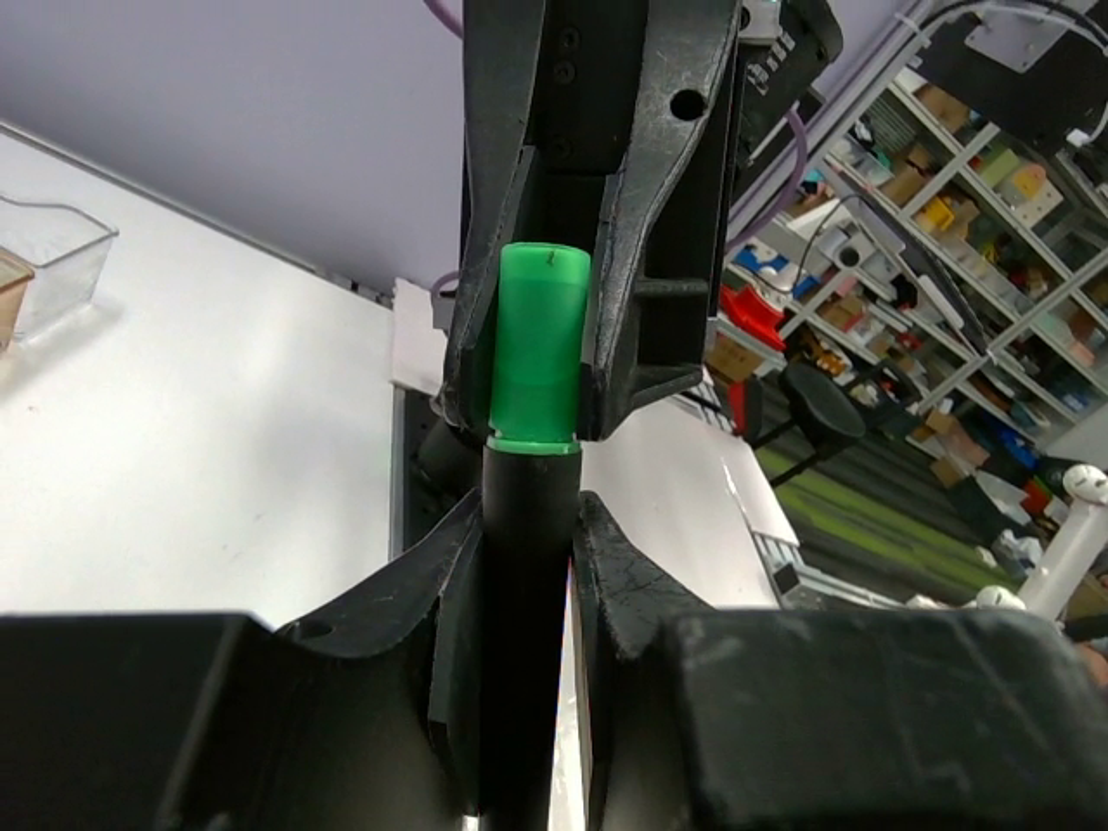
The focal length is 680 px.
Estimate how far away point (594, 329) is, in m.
0.109
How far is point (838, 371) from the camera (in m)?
4.348
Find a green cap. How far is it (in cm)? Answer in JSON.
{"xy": [544, 277], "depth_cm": 10.4}
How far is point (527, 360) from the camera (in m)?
0.105
